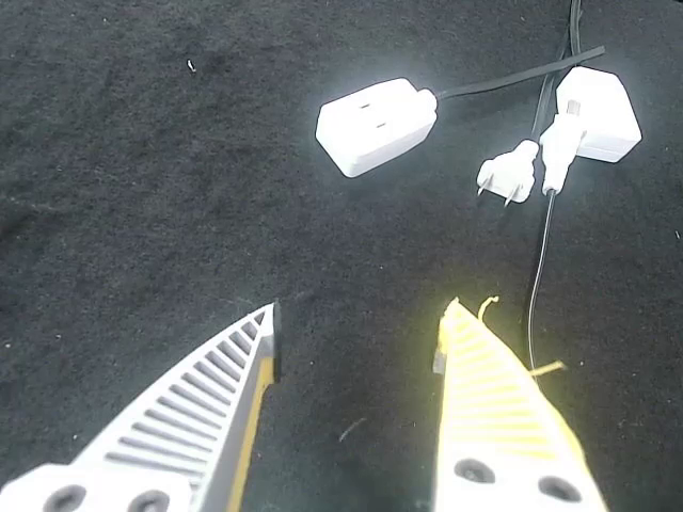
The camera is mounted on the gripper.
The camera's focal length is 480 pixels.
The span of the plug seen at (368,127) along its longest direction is 58mm.
